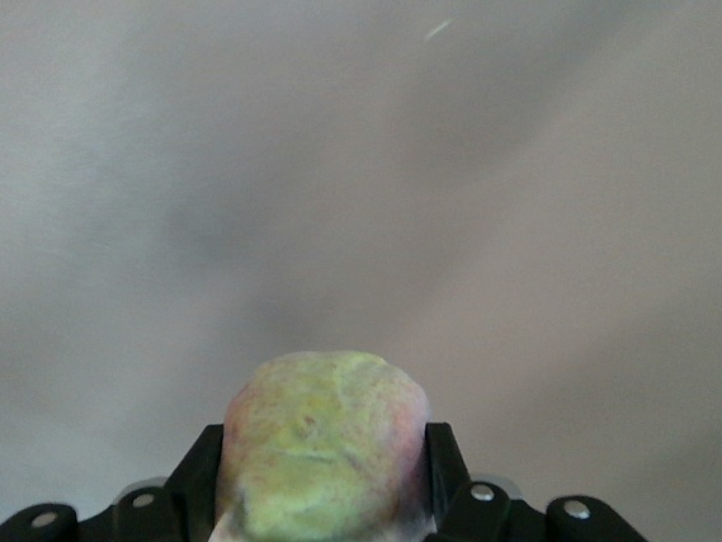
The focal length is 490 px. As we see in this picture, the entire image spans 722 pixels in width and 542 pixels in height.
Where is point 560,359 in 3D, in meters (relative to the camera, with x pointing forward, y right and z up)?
(0.369, 0.150, -0.067)

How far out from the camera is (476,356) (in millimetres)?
361

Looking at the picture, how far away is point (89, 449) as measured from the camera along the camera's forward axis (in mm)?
385

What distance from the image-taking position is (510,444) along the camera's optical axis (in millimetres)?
411

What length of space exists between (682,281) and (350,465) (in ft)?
1.016

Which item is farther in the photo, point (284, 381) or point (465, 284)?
point (465, 284)

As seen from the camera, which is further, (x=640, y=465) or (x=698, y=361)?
(x=640, y=465)

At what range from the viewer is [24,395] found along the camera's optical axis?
0.351 meters

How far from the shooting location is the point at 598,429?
409mm

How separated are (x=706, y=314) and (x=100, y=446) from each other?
1.539 ft

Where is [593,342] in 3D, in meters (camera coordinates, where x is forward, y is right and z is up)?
(0.363, 0.172, -0.053)

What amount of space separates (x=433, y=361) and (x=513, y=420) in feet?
0.318

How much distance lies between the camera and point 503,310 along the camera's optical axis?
342mm

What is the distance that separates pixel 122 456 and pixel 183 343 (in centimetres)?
13.3

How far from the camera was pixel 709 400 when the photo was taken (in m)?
0.400

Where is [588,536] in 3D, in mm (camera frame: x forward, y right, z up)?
(95, 44, -51)

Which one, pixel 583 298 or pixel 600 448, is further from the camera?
pixel 600 448

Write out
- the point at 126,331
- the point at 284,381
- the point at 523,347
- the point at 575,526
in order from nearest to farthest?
the point at 575,526, the point at 284,381, the point at 126,331, the point at 523,347

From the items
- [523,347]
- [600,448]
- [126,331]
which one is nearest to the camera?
[126,331]

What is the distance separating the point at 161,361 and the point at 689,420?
42.5cm

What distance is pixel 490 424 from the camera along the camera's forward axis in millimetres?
398

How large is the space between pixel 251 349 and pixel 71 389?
0.135m

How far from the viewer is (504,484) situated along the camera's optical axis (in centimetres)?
38.6
